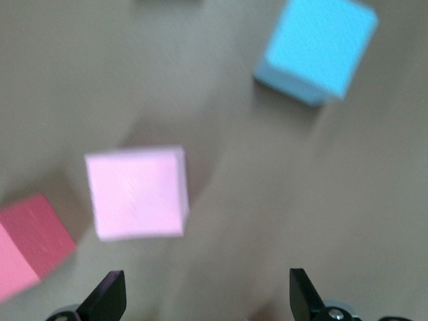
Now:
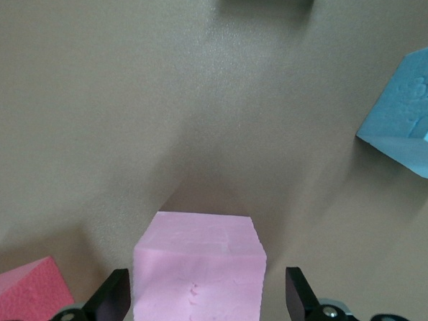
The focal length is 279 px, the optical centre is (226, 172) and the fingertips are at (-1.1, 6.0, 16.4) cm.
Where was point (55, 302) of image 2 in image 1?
[48, 223]
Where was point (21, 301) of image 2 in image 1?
[23, 219]
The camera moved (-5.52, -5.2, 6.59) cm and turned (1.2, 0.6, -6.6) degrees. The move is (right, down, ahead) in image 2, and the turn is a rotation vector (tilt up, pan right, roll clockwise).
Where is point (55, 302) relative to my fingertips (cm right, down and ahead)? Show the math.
Match in image 1: (48, 223)
Lens distortion: small
Without the rotation = (48, 223) rotated by (-1.2, -0.6, 6.6) degrees = (38, 208)
Disparity in y = 208 - 302 = -94 px
Pixels from centre = 208 - 172 = 36 px
Depth = (focal length * move down - pixels from centre * move ahead) / disparity = (279 * (-5.2) - 36 * 6.59) / (-94) = (-1450.8 - 237.24) / (-94) = -1688.04 / (-94) = 18.0 cm
Right of the camera ~ -11.2 cm
Down from the camera ~ 8.5 cm
Offset = (right, down, depth) - fingertips = (-11.2, 8.5, 18.0) - (-1.1, 6.0, 16.4) = (-10.1, 2.5, 1.6) cm
Between the fingers? no
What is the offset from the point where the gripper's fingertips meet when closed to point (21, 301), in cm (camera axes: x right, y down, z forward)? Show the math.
Match in image 1: (23, 219)
Lens distortion: small
Without the rotation = (23, 219) rotated by (-1.2, -0.6, 6.6) degrees = (13, 201)
Disparity in y = 201 - 301 = -100 px
Pixels from centre = 201 - 172 = 29 px
Depth = (focal length * move down - pixels from centre * move ahead) / disparity = (279 * (-5.2) - 29 * 6.59) / (-100) = (-1450.8 - 191.11) / (-100) = -1641.91 / (-100) = 16.4 cm
Right of the camera = (x - centre x) * depth / focal length = (21 - 226) * 16.4 / 279 = -12.1 cm
Down from the camera = (y - centre y) * depth / focal length = (301 - 172) * 16.4 / 279 = 7.6 cm
Offset = (right, down, depth) - fingertips = (-12.1, 7.6, 16.4) - (-1.1, 6.0, 16.4) = (-11.0, 1.6, 0.0) cm
Between the fingers? no
